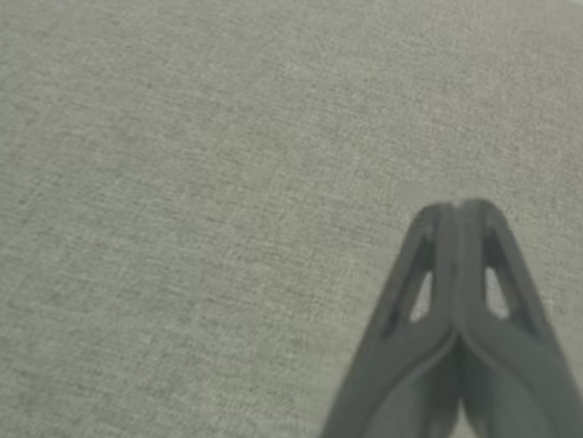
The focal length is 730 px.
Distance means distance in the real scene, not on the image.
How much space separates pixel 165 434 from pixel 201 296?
0.042 m

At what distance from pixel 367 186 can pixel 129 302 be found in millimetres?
88

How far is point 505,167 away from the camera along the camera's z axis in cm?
27.9

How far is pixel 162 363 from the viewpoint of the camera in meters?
0.210

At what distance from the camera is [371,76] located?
31.4cm

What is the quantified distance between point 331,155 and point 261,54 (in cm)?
6.9

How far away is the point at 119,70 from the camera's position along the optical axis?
294 millimetres

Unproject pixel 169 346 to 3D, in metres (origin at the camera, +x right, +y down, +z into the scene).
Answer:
(-0.031, 0.034, 0.212)

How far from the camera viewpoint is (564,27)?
392 mm

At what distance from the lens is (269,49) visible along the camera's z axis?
31.8cm

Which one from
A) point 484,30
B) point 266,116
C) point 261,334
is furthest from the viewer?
point 484,30

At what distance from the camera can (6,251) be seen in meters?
0.230

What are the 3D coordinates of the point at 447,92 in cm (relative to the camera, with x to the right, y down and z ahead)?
(6.8, -5.6, 31.3)

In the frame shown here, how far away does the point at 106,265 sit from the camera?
229 mm

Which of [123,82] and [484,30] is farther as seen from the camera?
[484,30]

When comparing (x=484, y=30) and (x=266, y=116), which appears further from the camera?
(x=484, y=30)

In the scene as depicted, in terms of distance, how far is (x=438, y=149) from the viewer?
283 millimetres

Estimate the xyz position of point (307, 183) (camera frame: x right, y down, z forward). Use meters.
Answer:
(0.007, -0.013, 0.260)

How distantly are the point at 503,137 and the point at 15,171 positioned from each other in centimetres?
17.6

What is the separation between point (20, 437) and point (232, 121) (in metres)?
0.128

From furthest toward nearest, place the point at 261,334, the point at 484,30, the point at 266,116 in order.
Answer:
the point at 484,30 > the point at 266,116 > the point at 261,334

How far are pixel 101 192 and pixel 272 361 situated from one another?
80 millimetres
